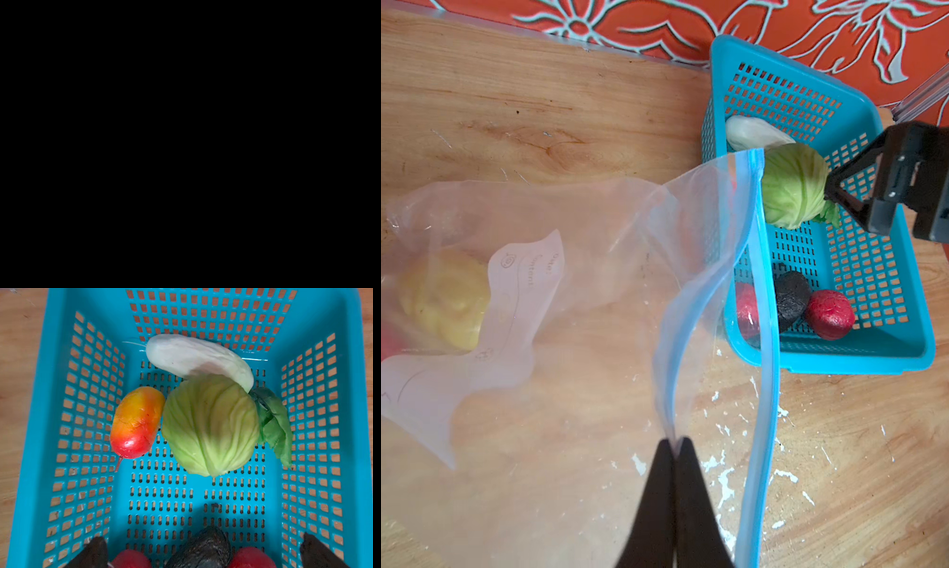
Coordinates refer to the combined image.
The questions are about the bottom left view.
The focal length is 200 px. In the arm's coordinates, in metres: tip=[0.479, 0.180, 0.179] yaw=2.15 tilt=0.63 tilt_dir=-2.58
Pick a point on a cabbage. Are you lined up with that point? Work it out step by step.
Cabbage: pixel (211, 425)
Where the gripper would land if lowered straight down: (201, 495)
Offset right in the image ≈ 0.007 m
Offset up in the image ≈ 0.066 m
Image right, in the arm's axes = (cos(yaw), sin(yaw)) = (cos(2.15), sin(2.15)) = (-0.547, 0.837)
Image up, in the arm's axes = (-sin(yaw), cos(yaw)) = (-0.837, -0.547)
Move = offset right × image right + offset up × image up = 0.007 × (-0.547, 0.837) + 0.066 × (-0.837, -0.547) = (-0.059, -0.030) m
Target = tip + move = (0.479, 0.180) + (-0.059, -0.030) = (0.420, 0.150) m
Length of the move = √((-0.059)² + (-0.030)²) = 0.066 m
Lined up (within 0.02 m)? 0.066 ≥ 0.02, so no
